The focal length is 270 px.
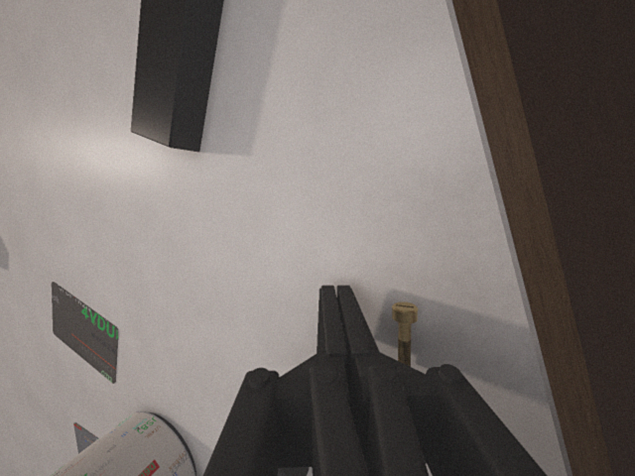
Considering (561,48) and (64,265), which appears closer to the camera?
(64,265)

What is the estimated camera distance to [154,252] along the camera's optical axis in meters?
0.16

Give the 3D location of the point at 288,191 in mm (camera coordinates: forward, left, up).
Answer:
(119, 13, 21)

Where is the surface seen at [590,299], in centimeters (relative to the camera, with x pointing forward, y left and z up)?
(68.8, -70.9, -16.1)

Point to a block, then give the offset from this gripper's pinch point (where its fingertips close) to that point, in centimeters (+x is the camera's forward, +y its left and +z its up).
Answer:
(175, 70), offset (0.1, 6.6, 9.9)

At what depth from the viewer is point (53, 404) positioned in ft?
0.86

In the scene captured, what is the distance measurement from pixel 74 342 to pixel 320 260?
241mm

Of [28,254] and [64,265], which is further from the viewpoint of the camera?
[28,254]

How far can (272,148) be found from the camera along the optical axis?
0.12 meters

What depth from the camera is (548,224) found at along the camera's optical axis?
811 millimetres

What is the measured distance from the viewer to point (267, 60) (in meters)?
0.11

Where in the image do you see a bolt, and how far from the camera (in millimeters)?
(404, 319), 98 millimeters

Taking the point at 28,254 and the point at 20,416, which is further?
the point at 20,416

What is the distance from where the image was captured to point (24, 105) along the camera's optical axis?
19.1 cm

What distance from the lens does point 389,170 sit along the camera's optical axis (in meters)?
0.10

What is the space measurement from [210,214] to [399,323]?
105 mm

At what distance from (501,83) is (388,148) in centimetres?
97.5

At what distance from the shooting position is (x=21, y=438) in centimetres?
31.9

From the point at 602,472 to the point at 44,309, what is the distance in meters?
1.51

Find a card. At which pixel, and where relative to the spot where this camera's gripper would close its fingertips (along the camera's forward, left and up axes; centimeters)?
(85, 331), offset (10.2, 19.2, -4.5)
